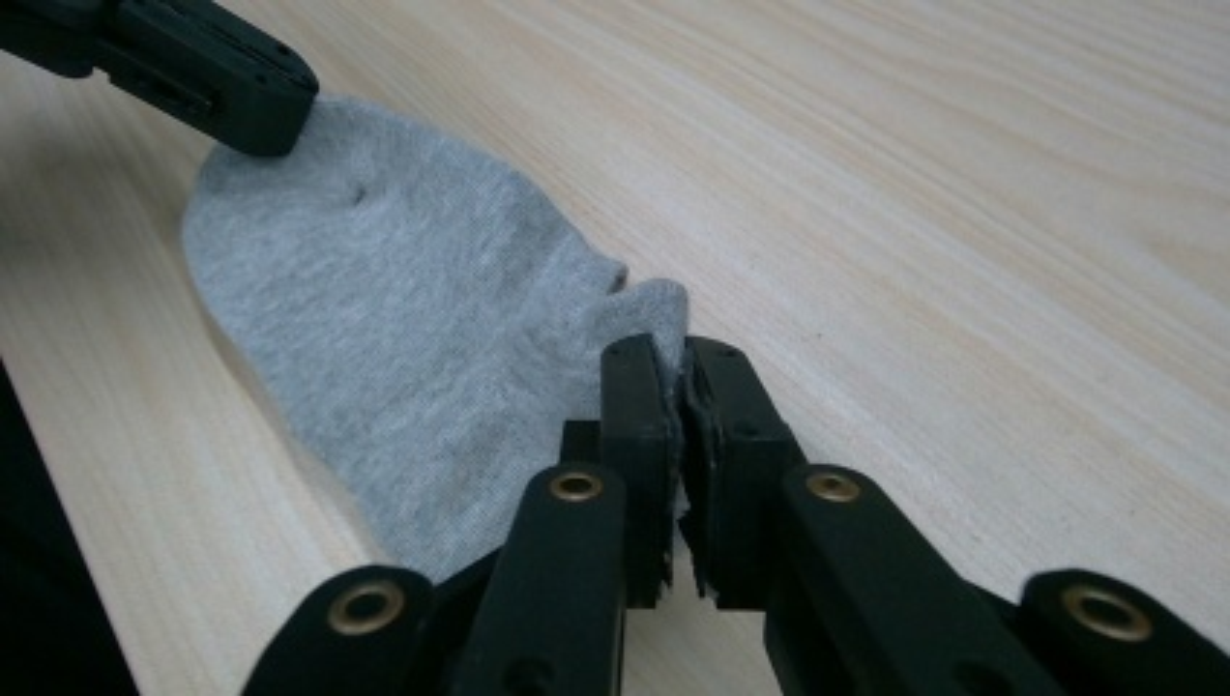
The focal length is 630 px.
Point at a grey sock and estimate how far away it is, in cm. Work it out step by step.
Location: (422, 308)
Endpoints: (287, 419), (523, 179)
Apparent size = √((523 - 287)² + (419 - 179)²) = 337 px
Actual size ≈ 8.0 cm
Depth = focal length · actual size / apparent size = 630 · 8.0 / 337 = 15.0 cm
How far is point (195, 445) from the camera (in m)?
0.156
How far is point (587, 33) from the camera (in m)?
0.216
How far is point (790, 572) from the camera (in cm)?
6.9
